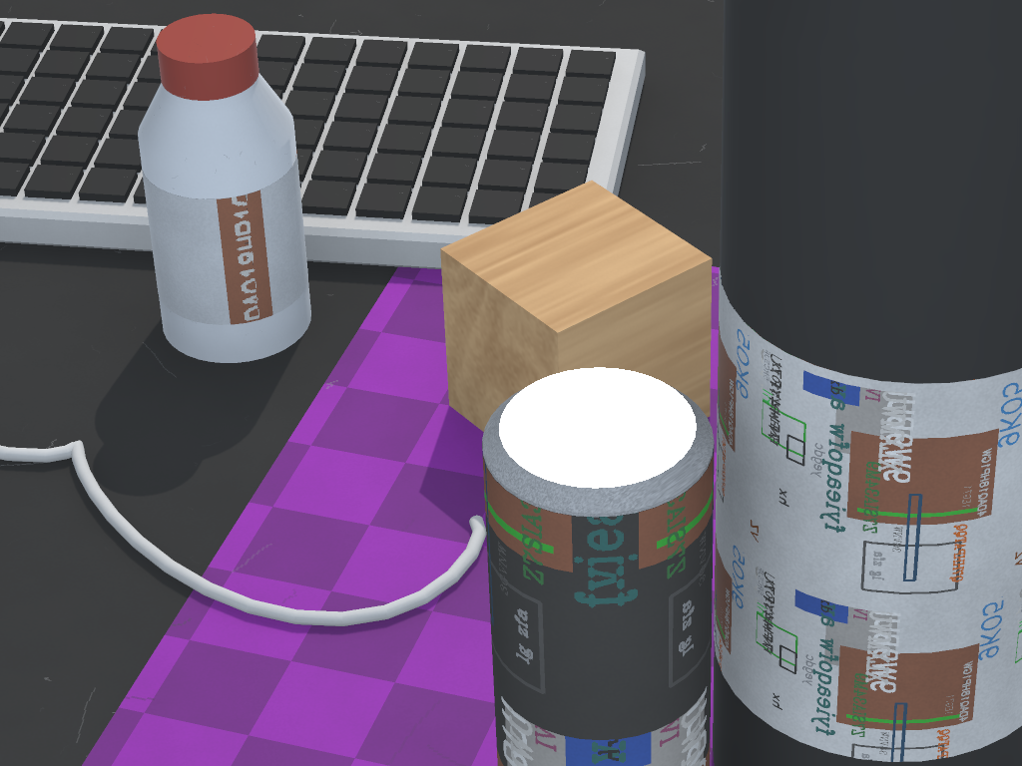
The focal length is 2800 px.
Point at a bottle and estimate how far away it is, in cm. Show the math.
Location: (223, 196)
Edge pixels: (202, 14), (243, 362)
Apparent size = √((243 − 202)² + (362 − 14)²) = 350 px
Actual size ≈ 11.2 cm
Depth = focal length × actual size / apparent size = 2800 × 11.2 / 350 = 89.6 cm
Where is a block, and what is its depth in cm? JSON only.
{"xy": [573, 301], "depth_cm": 81.0}
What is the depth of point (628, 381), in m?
0.652
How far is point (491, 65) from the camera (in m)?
1.001
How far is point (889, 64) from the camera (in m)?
0.568
